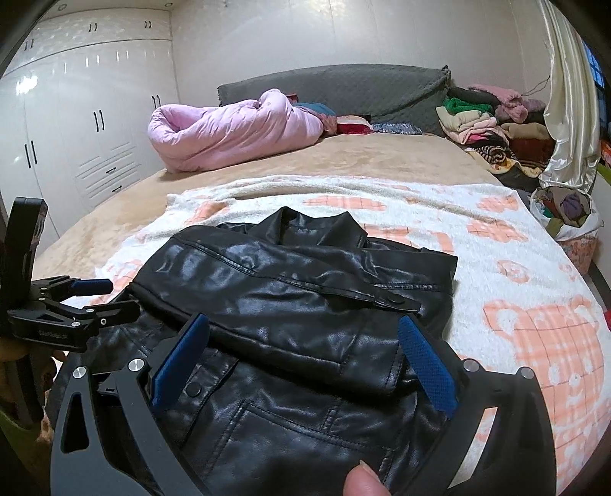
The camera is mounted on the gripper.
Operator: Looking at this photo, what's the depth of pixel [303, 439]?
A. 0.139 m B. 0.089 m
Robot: A
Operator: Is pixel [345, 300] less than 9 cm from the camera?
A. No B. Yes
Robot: A
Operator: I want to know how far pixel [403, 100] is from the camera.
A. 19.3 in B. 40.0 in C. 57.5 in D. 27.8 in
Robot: C
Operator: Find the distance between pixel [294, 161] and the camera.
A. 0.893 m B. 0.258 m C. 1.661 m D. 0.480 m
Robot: A
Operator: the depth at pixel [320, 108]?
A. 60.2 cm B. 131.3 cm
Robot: B
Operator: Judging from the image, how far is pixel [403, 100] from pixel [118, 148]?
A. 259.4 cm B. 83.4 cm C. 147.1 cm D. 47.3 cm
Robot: A
